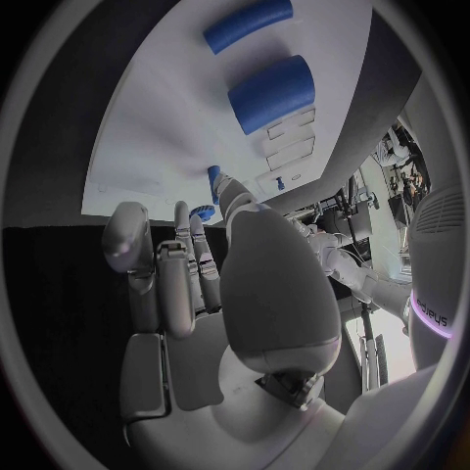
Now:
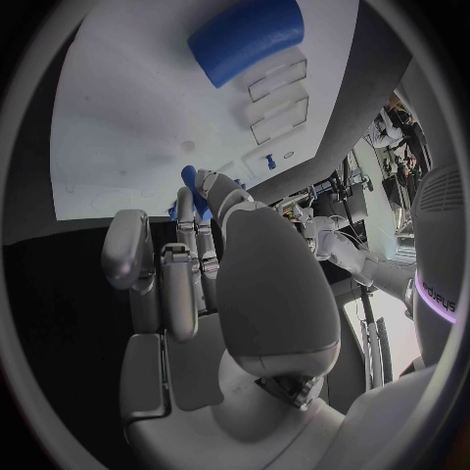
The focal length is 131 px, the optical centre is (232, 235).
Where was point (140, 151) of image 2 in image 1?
[173, 166]
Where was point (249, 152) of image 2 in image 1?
[262, 174]
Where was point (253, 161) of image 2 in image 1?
[264, 181]
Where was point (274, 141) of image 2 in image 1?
[284, 167]
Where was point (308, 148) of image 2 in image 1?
[314, 172]
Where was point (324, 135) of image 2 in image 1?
[329, 160]
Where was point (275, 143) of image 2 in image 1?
[285, 169]
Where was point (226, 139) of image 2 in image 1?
[244, 163]
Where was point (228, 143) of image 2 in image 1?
[246, 166]
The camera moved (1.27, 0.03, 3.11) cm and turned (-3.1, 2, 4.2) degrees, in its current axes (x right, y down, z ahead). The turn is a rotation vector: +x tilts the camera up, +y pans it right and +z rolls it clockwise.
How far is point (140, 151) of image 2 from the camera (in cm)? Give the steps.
In image 1: (173, 166)
Lens distortion: too large to triangulate
Depth by eye ≈ 10.7 cm
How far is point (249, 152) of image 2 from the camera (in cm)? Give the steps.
In image 1: (262, 174)
Lens distortion: too large to triangulate
Depth by eye ≈ 19.1 cm
